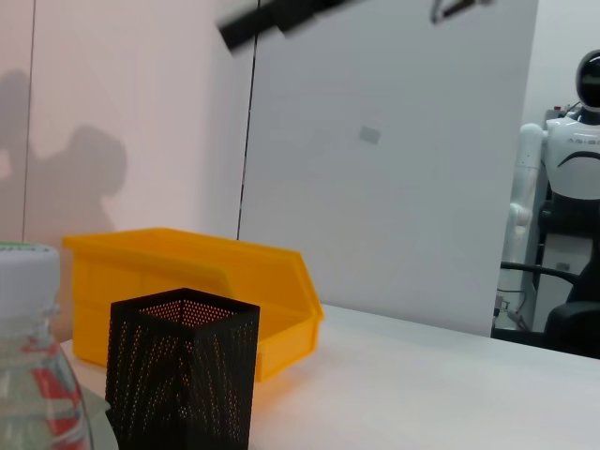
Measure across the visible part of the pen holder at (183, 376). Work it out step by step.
True size ~ 9.6 cm
Edge pixels: (107, 366), (254, 373)
Size in pixels = sqrt((254 - 107)**2 + (373 - 366)**2) = 147 px
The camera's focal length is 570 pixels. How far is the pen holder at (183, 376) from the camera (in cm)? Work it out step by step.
Distance = focal length * true size / size in pixels = 570 * 9.6 / 147 = 37.2 cm
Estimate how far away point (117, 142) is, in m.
0.656
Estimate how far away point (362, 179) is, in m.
0.832
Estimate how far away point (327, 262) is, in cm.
86.4
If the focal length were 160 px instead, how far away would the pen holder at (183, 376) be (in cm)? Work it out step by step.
Distance = focal length * true size / size in pixels = 160 * 9.6 / 147 = 10.4 cm
